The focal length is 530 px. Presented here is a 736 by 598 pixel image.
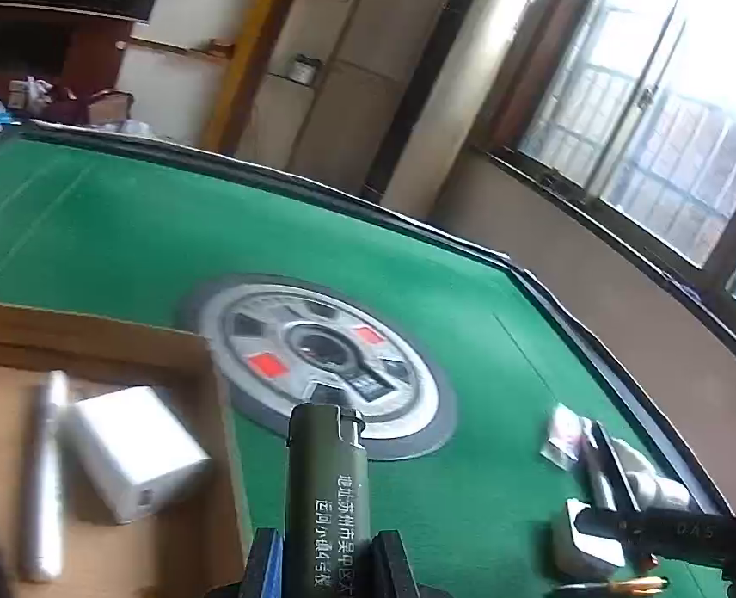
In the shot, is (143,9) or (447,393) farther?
(143,9)

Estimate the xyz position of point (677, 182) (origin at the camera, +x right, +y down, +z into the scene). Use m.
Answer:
(1.052, -0.446, 1.566)

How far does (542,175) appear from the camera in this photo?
2.004 metres

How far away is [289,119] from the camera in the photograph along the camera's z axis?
7.683 feet

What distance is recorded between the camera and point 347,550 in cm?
11.0

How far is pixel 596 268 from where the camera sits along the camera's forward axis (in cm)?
157.9

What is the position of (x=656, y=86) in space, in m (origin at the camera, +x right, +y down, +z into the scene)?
(1.039, -0.819, 1.607)

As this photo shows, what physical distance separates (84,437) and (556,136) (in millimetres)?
2379

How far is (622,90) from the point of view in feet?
6.015

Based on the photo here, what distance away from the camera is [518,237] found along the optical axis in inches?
77.12

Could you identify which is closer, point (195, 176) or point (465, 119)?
point (195, 176)

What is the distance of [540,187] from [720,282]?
812mm

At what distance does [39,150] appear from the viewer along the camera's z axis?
58.3 cm

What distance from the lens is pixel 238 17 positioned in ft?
7.018

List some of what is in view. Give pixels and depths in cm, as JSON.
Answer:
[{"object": "white charger", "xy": [138, 455], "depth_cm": 20.5}, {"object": "silver pen", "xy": [46, 481], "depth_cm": 18.5}, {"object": "olive-green lighter", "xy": [329, 563], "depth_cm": 10.6}]

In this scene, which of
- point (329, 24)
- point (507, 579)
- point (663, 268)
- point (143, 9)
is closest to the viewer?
point (507, 579)

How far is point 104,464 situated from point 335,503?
136 mm

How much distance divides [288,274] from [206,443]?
28.4 cm
